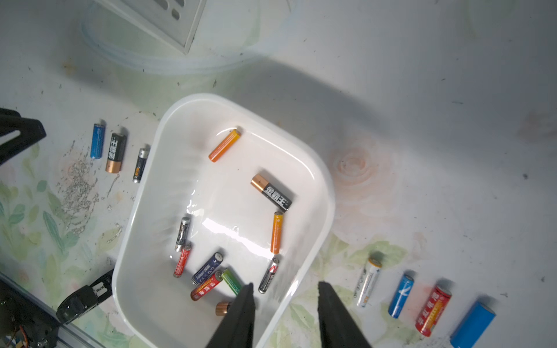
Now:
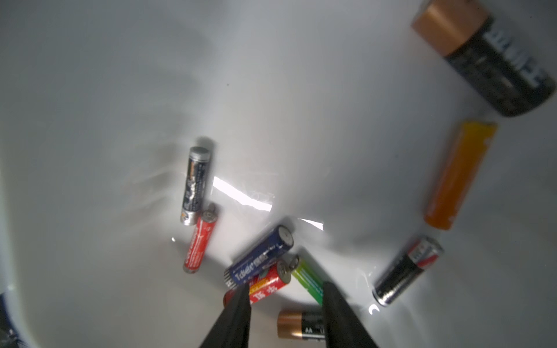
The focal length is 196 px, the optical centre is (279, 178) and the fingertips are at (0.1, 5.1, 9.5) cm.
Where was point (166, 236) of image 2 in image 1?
[167, 256]
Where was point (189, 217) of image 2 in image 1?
[178, 248]
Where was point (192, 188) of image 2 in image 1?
[181, 234]
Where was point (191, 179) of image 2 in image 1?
[181, 231]
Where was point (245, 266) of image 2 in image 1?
[200, 272]
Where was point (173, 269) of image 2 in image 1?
[167, 274]
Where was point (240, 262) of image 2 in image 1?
[198, 270]
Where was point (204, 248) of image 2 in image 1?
[184, 264]
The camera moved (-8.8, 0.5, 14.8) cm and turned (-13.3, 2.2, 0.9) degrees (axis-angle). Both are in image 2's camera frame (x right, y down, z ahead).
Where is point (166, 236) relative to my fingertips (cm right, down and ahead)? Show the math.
Same point in image 1: (167, 256)
Lens distortion: small, but non-square pixels can throw off triangulation
Depth ≈ 12.5 cm
Right of the camera ≈ -7.2 cm
Down from the camera ≈ 3.4 cm
Offset = (right, down, depth) - fingertips = (-7.2, 3.4, 12.5) - (0.1, 5.1, 9.5) = (-7.3, -1.7, 3.0) cm
Between the fingers? no
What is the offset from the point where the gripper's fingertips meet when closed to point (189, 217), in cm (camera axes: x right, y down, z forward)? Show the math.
Same point in image 1: (178, 248)
Lens distortion: small, but non-square pixels can throw off triangulation
Depth ≈ 11.3 cm
Right of the camera = (x - centre x) · depth / focal length = (189 - 279) · 11.3 / 196 = -5.2 cm
Down from the camera = (y - centre y) · depth / focal length = (217 - 178) · 11.3 / 196 = 2.2 cm
Offset = (right, down, depth) - fingertips = (-5.2, 2.2, 11.3) - (0.1, 5.1, 9.5) = (-5.3, -2.9, 1.8) cm
Between the fingers? no
